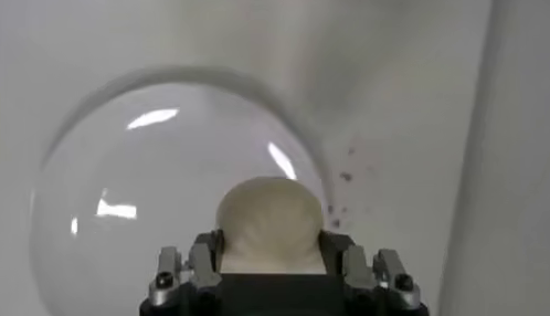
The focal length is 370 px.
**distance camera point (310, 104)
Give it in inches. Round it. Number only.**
15

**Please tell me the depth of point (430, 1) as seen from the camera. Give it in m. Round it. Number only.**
0.40

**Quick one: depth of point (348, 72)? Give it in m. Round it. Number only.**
0.39

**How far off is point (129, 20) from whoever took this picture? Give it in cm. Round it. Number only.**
34

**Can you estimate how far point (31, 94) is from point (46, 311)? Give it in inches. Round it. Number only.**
8

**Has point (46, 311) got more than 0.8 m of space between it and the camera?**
No.

